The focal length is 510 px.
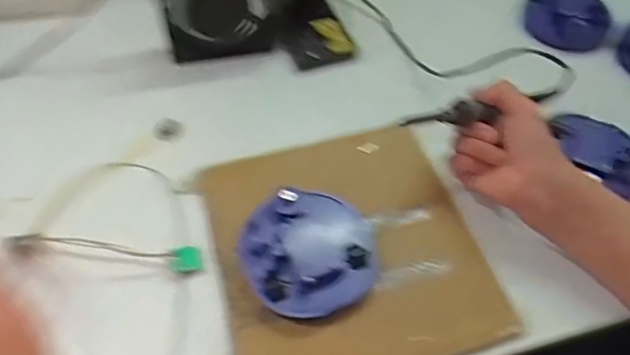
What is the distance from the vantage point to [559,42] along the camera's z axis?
0.60m

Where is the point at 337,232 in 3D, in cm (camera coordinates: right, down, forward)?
(1.8, 4.5, 41.8)

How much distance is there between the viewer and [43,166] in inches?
20.38

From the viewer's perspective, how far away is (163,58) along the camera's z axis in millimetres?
543

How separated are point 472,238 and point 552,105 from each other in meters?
0.17

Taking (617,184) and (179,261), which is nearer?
(179,261)

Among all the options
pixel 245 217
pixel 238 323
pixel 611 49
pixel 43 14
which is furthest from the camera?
pixel 611 49

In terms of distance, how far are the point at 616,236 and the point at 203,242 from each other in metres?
0.33

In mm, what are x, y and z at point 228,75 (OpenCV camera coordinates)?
(-93, -110, 550)

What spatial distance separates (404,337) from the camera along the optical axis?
0.39 metres

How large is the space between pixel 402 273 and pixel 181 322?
0.18m

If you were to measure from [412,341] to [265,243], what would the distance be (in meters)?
0.14

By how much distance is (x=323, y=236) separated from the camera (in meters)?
0.41

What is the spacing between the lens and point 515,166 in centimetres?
42.4

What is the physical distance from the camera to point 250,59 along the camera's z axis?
1.820 ft

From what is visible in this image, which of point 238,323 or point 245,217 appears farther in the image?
point 245,217

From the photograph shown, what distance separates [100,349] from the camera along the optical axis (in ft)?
1.25

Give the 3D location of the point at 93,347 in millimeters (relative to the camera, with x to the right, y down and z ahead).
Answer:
(-166, 128, 383)

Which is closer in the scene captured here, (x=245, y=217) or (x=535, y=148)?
(x=535, y=148)

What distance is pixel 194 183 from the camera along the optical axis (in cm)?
47.2

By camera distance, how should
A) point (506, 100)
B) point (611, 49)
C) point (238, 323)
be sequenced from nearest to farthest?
point (238, 323) → point (506, 100) → point (611, 49)

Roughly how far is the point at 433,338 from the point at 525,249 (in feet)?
0.41

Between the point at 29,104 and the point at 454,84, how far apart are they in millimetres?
429
